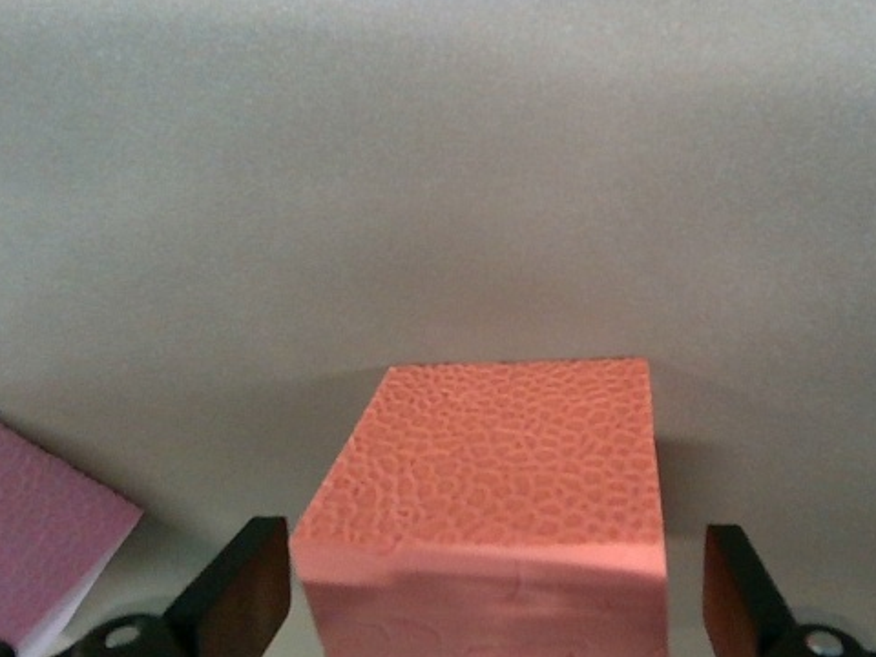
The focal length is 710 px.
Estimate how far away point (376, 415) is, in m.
0.144
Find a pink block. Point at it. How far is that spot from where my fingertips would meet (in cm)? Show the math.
Where the fingertips would meet: pixel (498, 560), depth ≈ 16.4 cm
Pink block: pixel (482, 553), depth ≈ 10.7 cm
Ahead = object depth - fingertip depth = 10.7 - 16.4 = -5.7 cm
Right of the fingertips ≈ 0.1 cm
Down from the fingertips ≈ -2.3 cm
Straight-line distance = √(ahead² + right² + down²) = √((-5.7)² + 0.1² + (-2.3)²) = 6.1 cm
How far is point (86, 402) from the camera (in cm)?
17.8
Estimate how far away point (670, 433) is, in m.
0.165
